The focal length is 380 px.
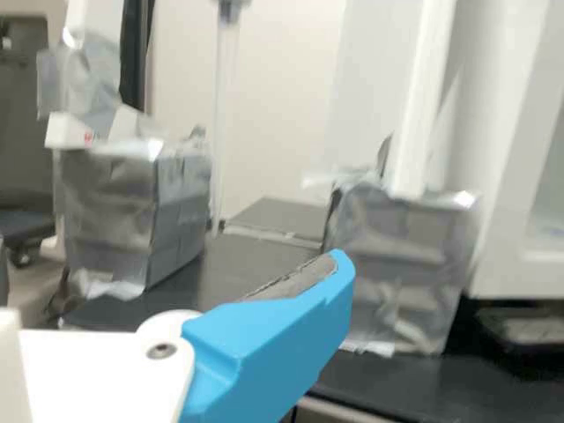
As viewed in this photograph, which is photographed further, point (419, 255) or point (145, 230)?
point (145, 230)

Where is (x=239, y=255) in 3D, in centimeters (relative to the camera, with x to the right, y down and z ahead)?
(-5.2, 4.9, 43.1)

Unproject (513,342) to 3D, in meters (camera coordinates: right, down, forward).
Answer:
(0.149, 0.086, 0.255)

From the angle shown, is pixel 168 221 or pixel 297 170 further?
pixel 297 170

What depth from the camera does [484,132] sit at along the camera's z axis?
282mm

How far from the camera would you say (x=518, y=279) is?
0.290m

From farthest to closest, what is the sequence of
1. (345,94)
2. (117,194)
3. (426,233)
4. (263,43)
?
(263,43) > (345,94) > (117,194) > (426,233)

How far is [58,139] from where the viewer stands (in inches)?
11.62

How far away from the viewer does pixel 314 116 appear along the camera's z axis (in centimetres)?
102.6

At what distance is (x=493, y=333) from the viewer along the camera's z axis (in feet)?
0.869

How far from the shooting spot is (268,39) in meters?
1.011

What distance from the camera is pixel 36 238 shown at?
1.211 feet

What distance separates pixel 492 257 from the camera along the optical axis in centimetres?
28.0

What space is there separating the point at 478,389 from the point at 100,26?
38.2 centimetres

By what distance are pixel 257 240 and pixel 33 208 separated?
0.834 ft

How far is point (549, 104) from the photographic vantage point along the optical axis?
0.845ft

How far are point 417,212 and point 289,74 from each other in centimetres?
85.0

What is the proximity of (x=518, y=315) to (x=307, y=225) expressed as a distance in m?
0.342

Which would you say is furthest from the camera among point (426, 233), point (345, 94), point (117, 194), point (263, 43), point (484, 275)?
point (263, 43)

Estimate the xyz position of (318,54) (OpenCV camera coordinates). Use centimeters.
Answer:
(8.5, -40.5, 99.3)

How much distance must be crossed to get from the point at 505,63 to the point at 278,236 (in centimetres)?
32.9

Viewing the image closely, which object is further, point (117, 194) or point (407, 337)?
point (117, 194)

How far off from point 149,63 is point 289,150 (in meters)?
0.490
